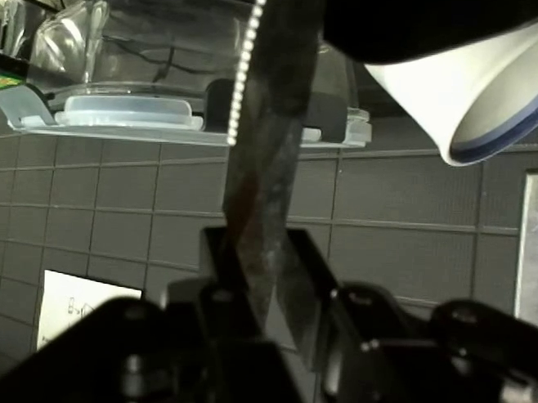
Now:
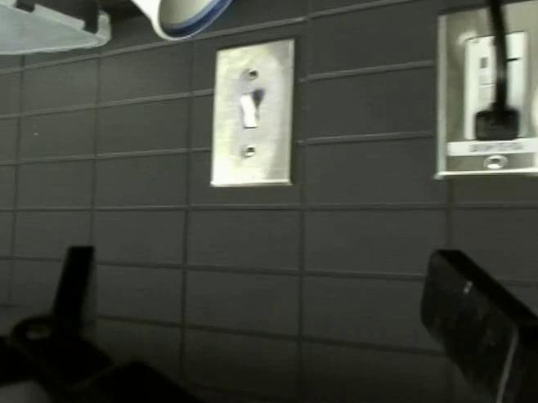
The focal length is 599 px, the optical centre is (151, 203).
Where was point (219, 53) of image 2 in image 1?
[530, 178]
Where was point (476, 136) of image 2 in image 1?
out of view
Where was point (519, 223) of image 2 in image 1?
out of view
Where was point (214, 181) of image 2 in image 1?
hidden
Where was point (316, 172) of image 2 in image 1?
out of view
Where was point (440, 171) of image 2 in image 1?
out of view
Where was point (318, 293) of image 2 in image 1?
out of view
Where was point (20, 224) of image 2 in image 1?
hidden
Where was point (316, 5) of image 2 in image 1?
out of view
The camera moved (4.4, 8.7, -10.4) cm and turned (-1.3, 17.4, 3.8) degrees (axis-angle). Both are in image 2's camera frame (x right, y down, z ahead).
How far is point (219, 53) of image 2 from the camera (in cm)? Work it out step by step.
Match in image 1: (530, 178)
Lens distortion: small
Without the rotation = (530, 178) rotated by (1.3, -17.4, -3.8) degrees = (309, 152)
Disparity in y = 152 − 53 = 99 px
Pixels from centre = 152 − 203 = -51 px
Depth = (focal length × move down − pixels from centre × move ahead) / disparity = (599 × 8.7 − (-51) × (-10.4)) / 99 = (5211.3 − 530.4) / 99 = 4680.9 / 99 = 47.3 cm
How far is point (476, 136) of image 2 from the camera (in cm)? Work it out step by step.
Match in image 1: out of view, so can't triangulate
Depth ≈ 37.7 cm
